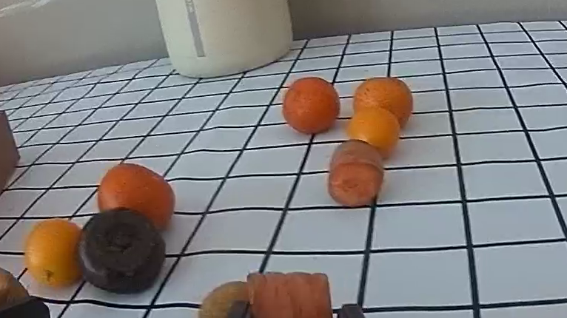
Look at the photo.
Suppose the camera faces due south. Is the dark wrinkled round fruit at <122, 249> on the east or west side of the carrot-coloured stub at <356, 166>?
east

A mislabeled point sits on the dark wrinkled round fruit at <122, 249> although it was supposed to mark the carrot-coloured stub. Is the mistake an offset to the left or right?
left

